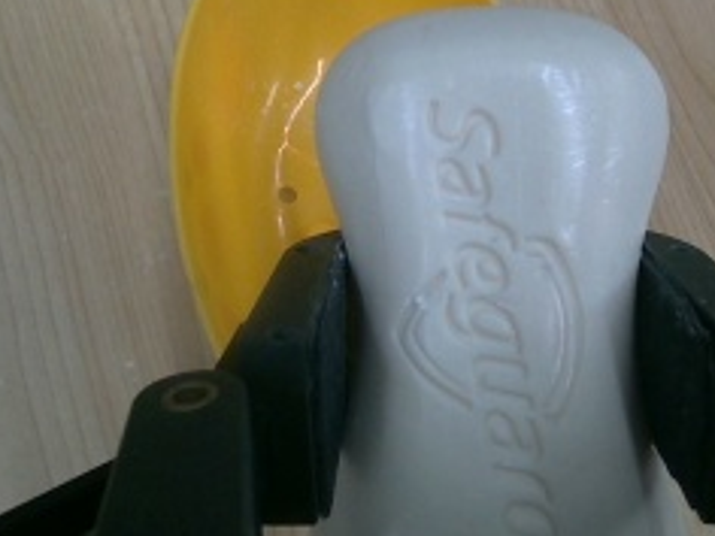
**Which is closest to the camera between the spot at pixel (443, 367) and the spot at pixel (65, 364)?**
the spot at pixel (443, 367)

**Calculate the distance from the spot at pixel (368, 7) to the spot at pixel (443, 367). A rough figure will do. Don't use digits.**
ten centimetres

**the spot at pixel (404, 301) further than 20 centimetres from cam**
no

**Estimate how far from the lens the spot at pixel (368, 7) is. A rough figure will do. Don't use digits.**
fifteen centimetres

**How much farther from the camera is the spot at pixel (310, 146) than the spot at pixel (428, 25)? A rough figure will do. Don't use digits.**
seven centimetres

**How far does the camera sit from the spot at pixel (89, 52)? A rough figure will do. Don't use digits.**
eighteen centimetres

